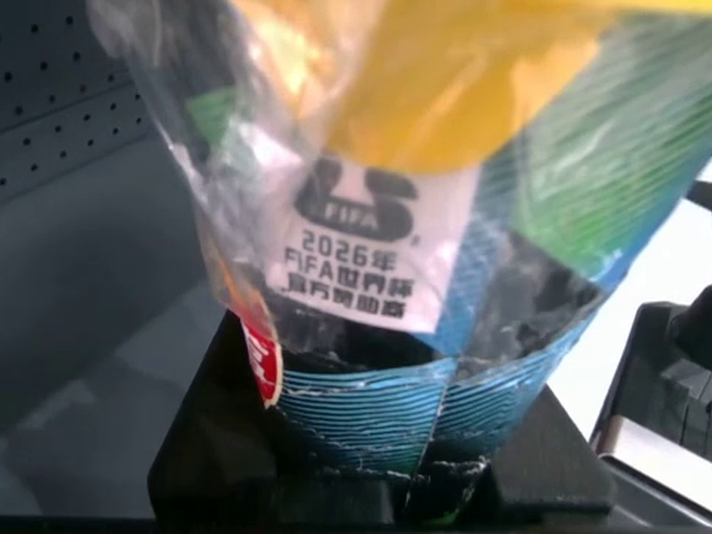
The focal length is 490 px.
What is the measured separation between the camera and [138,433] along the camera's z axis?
0.27 meters

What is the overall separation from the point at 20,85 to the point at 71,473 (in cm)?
24.7

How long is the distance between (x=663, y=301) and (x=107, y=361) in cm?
62.3

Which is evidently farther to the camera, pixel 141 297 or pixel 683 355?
pixel 683 355

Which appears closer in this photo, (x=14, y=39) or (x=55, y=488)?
(x=55, y=488)

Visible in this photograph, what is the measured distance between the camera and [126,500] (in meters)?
0.24

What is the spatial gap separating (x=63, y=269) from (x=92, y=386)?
0.306ft

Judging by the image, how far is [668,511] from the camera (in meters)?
0.44

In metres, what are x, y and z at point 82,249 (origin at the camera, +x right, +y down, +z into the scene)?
(-0.196, -0.012, 0.331)

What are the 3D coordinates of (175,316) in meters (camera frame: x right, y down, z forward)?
(-0.122, 0.034, 0.320)

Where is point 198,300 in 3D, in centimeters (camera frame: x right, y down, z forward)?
(-11.1, 2.4, 33.4)

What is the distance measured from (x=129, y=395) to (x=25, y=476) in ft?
0.21

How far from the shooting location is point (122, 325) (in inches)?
11.99

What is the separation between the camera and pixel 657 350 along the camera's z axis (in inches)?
21.88

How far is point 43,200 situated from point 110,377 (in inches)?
6.33

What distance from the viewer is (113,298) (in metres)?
0.31

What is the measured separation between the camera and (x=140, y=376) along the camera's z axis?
0.29 metres

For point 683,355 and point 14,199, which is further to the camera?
point 683,355

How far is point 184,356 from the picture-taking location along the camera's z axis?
0.995 feet

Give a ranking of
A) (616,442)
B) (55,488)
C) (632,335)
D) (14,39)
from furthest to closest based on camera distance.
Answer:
(632,335) → (616,442) → (14,39) → (55,488)

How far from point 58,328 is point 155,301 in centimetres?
6.1

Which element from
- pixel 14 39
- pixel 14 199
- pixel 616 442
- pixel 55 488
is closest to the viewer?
pixel 55 488

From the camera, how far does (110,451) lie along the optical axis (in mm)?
255
